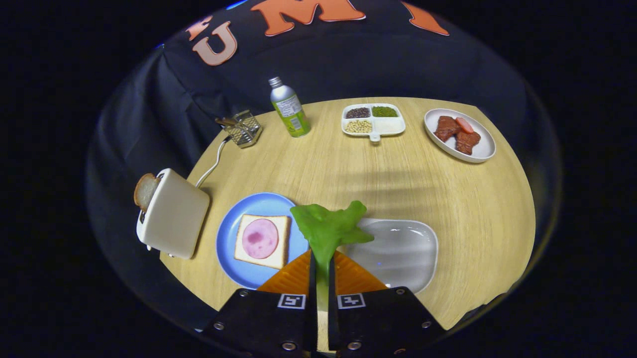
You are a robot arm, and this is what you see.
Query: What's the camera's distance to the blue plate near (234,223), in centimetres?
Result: 30.7 centimetres.
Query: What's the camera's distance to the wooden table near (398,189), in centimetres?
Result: 27.6 centimetres.
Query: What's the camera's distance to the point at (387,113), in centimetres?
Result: 37.4 centimetres.
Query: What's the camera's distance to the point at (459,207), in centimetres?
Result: 21.7 centimetres.
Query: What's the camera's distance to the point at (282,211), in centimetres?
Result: 29.6 centimetres.
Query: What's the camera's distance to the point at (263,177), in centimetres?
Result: 38.8 centimetres.
